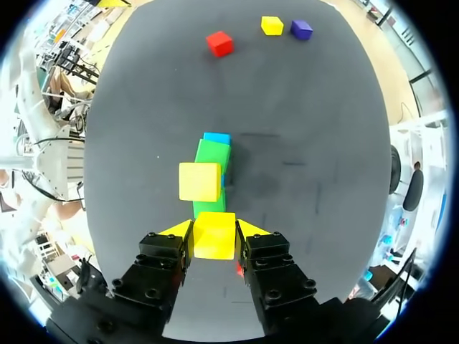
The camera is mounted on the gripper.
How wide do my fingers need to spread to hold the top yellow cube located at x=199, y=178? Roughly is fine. 33 mm
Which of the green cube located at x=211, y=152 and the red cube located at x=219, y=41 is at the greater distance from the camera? the red cube
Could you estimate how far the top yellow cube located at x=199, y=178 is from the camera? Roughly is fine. 115 mm
